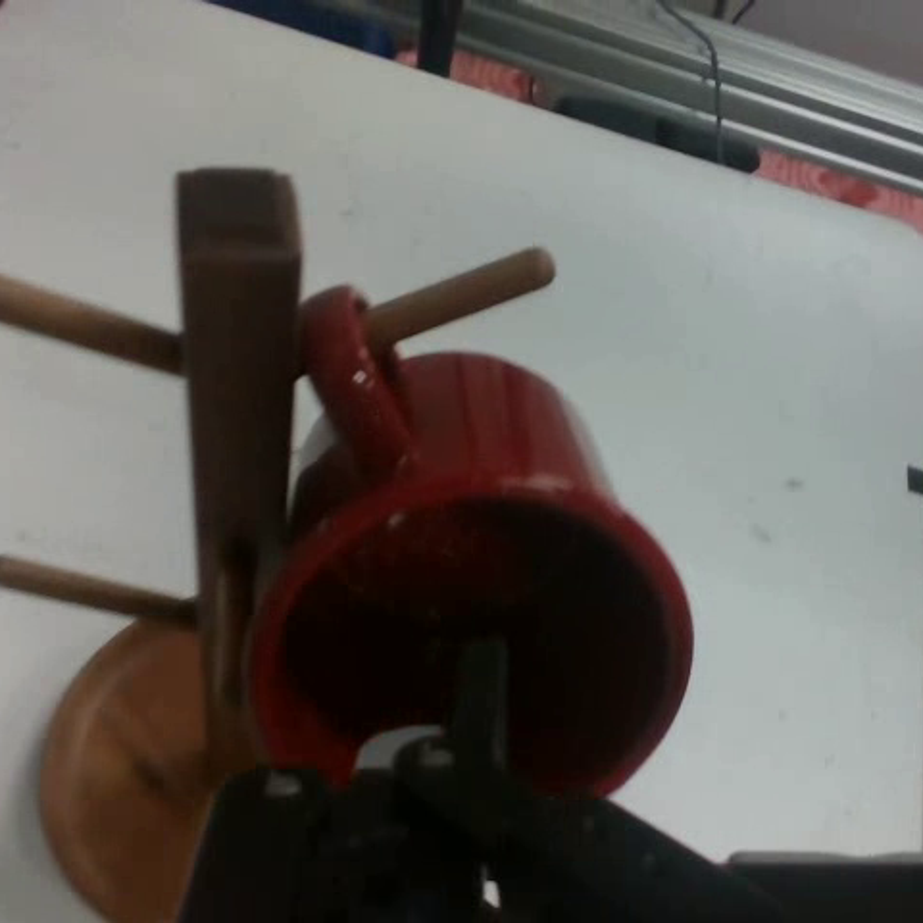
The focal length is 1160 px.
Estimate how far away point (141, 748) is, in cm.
46.7
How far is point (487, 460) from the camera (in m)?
0.248
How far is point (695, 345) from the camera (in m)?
0.670
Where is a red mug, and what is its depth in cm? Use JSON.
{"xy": [458, 518], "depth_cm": 34.0}
